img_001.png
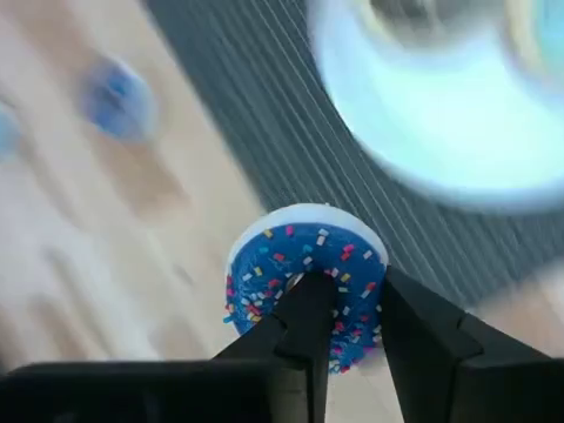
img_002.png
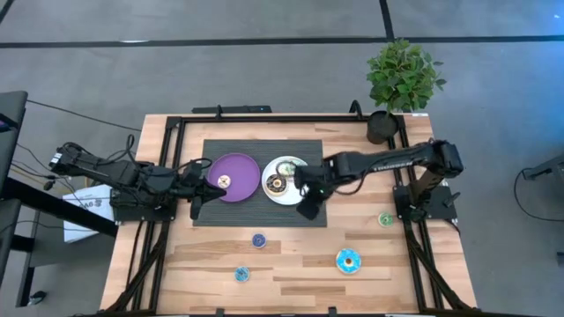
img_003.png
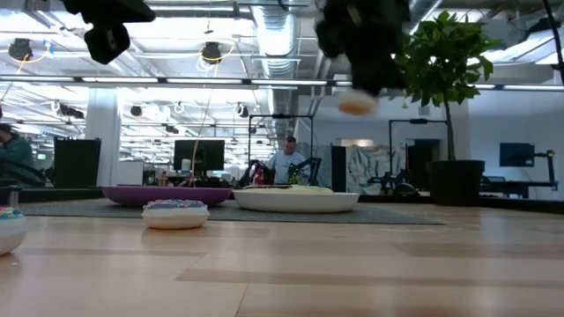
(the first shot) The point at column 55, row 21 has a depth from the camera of 288mm.
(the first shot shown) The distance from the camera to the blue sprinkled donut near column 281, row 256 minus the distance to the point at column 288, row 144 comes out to -151mm.
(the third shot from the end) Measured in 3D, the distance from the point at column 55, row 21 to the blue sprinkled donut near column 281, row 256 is 293mm.
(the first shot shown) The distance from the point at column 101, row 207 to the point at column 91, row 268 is 49mm.
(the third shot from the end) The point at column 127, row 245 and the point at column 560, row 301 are 289mm apart.
